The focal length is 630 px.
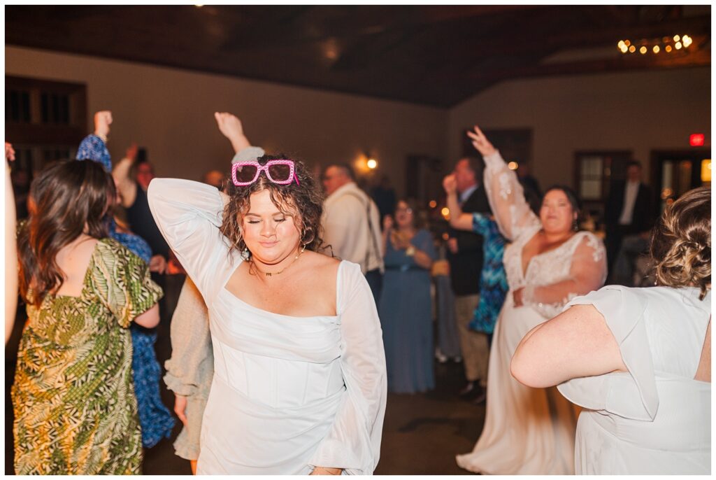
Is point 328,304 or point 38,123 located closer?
point 328,304

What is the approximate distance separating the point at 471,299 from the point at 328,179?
131cm

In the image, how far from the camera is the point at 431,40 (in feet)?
36.0

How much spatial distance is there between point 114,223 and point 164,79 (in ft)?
19.3

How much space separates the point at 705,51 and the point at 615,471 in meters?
11.8

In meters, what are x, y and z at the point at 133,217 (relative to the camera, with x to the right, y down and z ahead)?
(-1.77, -0.18, 4.95)

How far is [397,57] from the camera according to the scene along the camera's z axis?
1116 cm

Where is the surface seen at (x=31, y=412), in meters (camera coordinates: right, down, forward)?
(-1.01, 0.53, 1.95)

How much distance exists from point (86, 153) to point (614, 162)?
1196cm

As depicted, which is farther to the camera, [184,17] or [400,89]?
[400,89]

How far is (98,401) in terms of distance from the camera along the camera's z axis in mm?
2000

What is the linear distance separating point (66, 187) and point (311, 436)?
3.83 feet

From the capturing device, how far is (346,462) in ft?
4.91

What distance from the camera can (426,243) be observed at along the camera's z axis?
460cm

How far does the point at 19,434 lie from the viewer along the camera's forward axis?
198 centimetres

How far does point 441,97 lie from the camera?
13.7 meters

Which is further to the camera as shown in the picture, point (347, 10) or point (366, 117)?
point (366, 117)

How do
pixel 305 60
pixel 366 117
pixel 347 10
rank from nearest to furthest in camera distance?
pixel 347 10
pixel 305 60
pixel 366 117

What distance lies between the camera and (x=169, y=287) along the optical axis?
4.05 meters

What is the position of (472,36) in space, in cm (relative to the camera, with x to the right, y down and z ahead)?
(201, -357, 1105)

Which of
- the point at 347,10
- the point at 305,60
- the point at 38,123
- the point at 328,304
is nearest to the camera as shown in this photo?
the point at 328,304

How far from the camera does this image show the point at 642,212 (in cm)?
751

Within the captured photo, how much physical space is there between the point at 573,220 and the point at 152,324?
190 centimetres
